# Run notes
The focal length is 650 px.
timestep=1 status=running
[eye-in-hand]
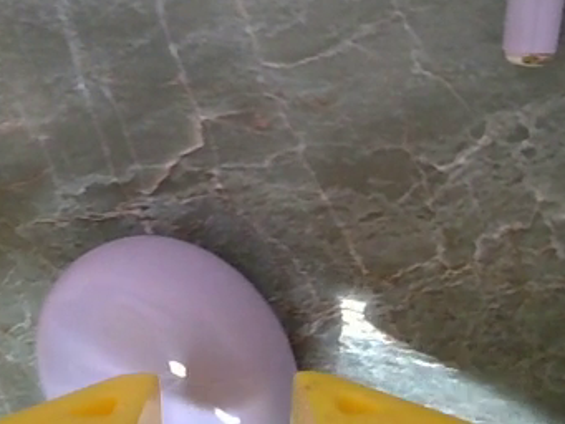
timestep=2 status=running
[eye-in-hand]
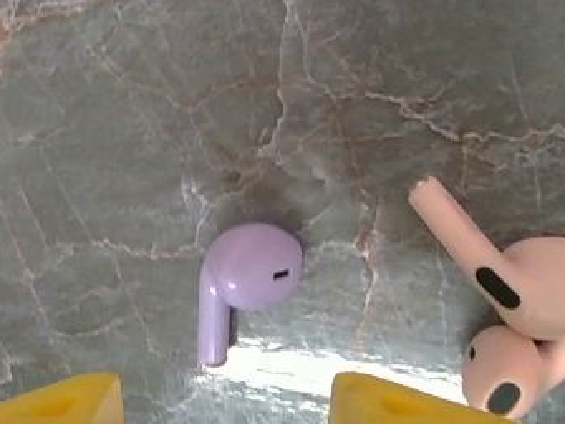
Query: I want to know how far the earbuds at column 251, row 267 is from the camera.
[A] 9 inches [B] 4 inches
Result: B
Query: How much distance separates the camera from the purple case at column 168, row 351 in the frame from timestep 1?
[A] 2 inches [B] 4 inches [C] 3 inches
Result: B
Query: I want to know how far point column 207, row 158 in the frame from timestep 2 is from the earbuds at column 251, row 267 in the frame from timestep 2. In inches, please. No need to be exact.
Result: 1 inch
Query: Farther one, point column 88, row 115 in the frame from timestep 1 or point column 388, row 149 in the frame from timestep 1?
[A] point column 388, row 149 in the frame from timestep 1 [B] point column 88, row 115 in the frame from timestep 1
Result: B
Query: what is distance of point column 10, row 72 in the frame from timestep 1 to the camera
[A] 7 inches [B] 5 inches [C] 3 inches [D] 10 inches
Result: B
